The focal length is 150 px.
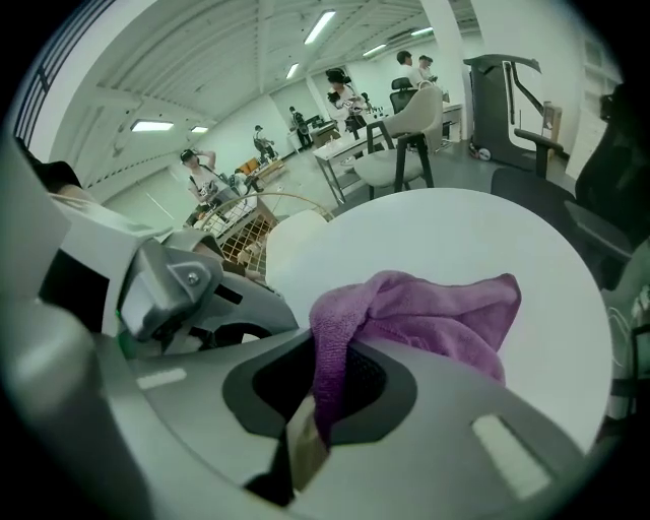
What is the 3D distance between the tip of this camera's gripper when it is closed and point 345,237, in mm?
176

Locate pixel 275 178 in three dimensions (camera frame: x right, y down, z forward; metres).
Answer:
(-1.336, -2.097, 3.885)

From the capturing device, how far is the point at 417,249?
0.185m

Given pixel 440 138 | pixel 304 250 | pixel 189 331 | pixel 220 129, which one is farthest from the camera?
pixel 220 129

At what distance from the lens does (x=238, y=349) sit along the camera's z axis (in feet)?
0.214

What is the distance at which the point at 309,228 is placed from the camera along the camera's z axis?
60.6 centimetres

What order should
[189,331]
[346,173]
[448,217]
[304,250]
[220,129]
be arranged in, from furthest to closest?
[220,129] > [346,173] > [304,250] > [448,217] > [189,331]

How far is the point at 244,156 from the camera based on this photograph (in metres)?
4.060

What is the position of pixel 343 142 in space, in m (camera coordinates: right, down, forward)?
(0.177, -1.014, 1.213)

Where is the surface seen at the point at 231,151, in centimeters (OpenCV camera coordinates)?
(-291.4, -320.8, 385.0)

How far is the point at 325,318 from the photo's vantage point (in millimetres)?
94

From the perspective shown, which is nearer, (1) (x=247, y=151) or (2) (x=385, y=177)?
(2) (x=385, y=177)

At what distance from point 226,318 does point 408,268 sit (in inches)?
7.53

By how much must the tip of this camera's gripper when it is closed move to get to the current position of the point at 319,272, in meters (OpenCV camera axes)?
(-0.001, -0.024, 0.132)

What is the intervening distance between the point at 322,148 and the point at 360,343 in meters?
1.677

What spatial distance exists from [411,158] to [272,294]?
0.960m

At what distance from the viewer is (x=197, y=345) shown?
2.62 inches

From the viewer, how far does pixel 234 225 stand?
4.110ft

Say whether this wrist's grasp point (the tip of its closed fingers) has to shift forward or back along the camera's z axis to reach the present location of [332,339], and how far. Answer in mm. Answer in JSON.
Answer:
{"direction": "back", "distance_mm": 20}

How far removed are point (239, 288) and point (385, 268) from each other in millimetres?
170

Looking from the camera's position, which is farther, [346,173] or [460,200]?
[346,173]

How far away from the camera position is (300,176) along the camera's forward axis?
10.460ft

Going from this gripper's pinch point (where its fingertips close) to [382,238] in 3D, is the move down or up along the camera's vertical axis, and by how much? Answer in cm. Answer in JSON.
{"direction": "up", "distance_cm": 7.7}

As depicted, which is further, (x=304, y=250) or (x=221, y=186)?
(x=221, y=186)

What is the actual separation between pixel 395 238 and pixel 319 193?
91.07 inches

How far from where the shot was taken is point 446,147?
1525 mm

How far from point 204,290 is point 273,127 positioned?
222.97 inches
